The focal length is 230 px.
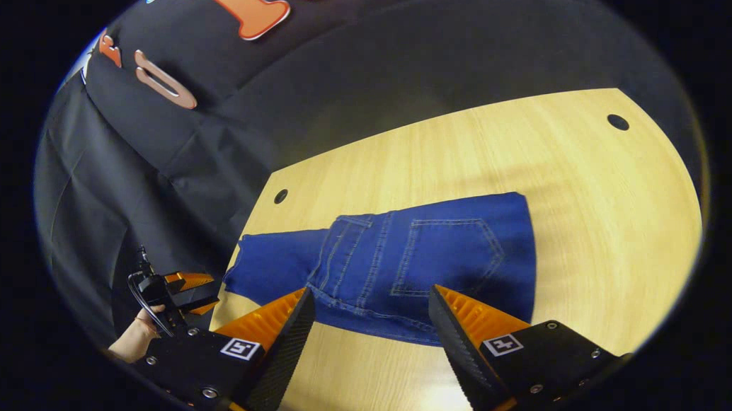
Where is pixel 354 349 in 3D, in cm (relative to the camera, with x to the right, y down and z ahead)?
(-1.5, 22.1, 24.8)

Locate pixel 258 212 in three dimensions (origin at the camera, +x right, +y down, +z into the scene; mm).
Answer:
(-314, 26, 610)

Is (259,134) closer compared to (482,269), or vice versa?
(482,269)

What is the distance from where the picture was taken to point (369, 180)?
17.14 inches

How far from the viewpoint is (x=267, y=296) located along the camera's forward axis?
1.204 ft

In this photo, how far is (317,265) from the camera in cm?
30.2

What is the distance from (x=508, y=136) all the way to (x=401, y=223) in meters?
0.26

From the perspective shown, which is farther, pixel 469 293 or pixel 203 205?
pixel 203 205

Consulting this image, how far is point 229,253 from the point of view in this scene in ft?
2.61

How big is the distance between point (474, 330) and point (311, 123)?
20.23 inches

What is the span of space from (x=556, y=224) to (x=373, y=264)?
244mm

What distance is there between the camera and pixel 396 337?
22.5cm

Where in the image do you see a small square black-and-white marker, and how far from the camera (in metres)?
(503,344), 0.064 metres

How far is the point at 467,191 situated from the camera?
12.23 inches

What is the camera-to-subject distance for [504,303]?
6.94 inches

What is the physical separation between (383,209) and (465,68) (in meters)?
0.33

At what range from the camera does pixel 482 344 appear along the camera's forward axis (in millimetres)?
70

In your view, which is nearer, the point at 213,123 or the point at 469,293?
the point at 469,293

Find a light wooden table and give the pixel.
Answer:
(590,219)
